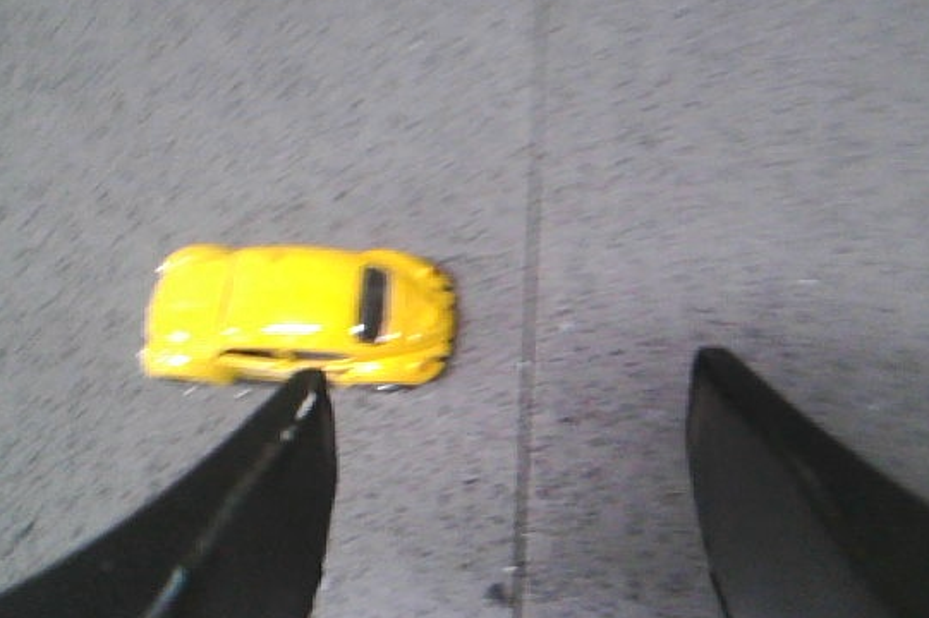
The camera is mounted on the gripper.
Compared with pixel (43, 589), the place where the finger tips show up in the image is higher.
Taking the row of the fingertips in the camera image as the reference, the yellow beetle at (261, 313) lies above it.
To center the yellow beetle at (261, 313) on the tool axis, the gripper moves 3.2 inches left and 2.4 inches down.
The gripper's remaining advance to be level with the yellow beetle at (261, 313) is 5.6 inches.
